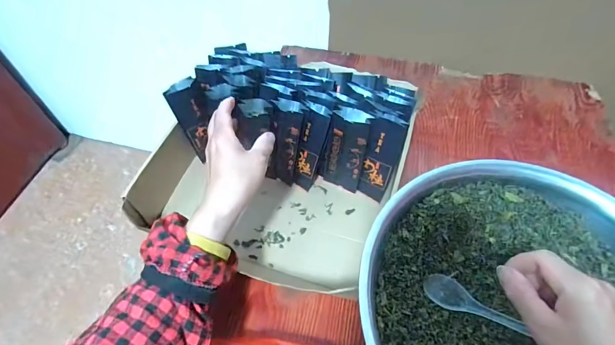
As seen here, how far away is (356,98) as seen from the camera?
18.89 inches

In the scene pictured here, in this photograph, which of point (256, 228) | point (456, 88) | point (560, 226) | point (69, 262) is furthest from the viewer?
point (69, 262)

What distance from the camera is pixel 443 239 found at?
0.407m

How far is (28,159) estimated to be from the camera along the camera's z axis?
1111 millimetres

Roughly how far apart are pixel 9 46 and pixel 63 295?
2.842ft

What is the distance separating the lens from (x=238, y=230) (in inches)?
18.78

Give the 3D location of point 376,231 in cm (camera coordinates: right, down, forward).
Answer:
(7.5, 6.4, 37.4)

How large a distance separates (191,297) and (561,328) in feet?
1.022

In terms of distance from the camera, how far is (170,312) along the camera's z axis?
1.003 ft

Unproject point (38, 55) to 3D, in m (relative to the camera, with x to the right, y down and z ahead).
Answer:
(-0.998, -0.435, 1.277)

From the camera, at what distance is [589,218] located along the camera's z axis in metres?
0.393

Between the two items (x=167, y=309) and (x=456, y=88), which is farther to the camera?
(x=456, y=88)

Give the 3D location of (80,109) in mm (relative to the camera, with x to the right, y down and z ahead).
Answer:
(-971, -270, 1475)

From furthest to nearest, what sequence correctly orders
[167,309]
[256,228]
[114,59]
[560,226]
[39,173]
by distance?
[114,59], [39,173], [256,228], [560,226], [167,309]

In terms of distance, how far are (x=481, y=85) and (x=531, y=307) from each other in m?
0.462

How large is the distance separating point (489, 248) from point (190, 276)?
32.7 cm

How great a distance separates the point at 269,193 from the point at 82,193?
950mm

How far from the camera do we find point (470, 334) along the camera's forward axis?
37.5cm

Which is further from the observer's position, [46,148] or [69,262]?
[46,148]

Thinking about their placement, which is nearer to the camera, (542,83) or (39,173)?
(542,83)

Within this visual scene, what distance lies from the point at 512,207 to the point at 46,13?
5.141 ft

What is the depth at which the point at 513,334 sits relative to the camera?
355mm

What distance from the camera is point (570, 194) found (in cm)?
39.6
